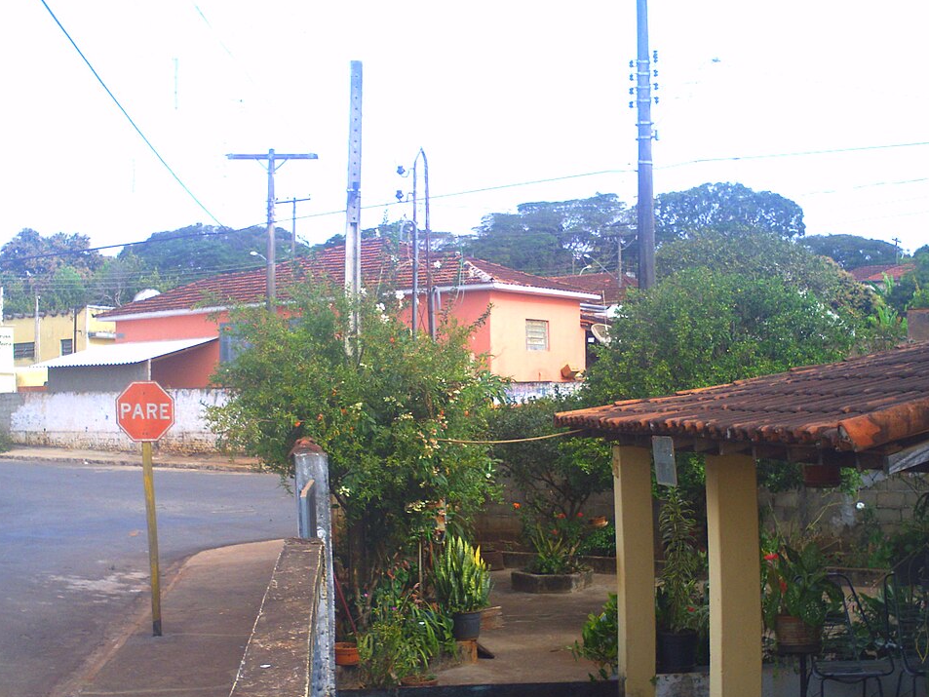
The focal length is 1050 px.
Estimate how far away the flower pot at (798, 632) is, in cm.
630.9
